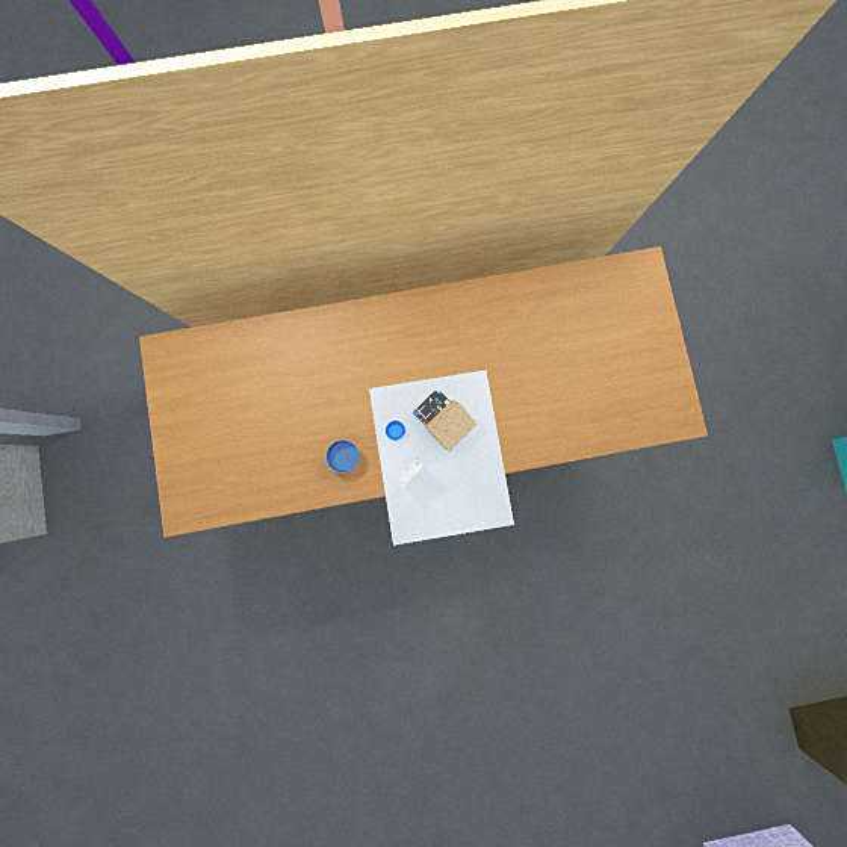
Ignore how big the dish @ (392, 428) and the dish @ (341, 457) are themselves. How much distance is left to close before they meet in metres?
0.08

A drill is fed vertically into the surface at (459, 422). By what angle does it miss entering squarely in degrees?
28

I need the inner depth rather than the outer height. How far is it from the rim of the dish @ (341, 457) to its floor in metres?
0.03

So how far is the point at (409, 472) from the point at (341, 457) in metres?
0.19

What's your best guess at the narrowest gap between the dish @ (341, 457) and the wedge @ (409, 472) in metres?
0.11

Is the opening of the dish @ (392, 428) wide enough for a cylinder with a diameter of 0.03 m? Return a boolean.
True

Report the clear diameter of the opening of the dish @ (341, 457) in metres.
0.08

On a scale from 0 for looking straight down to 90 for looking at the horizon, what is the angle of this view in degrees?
5

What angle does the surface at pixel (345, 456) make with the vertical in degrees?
90

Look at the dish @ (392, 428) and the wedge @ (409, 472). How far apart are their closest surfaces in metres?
0.07

